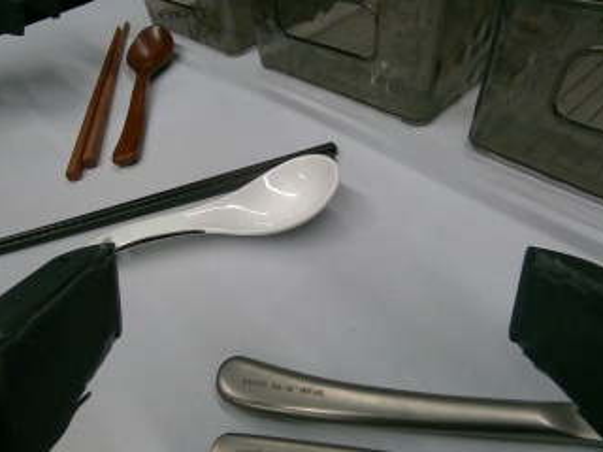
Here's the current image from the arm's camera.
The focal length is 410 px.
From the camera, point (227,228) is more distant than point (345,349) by 3.4cm.
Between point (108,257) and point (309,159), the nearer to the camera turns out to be point (108,257).
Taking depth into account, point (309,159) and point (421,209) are 5.7cm apart.
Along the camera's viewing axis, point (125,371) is 15.5cm out.
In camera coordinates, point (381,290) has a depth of 16.9cm.
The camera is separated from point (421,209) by 19.6cm.
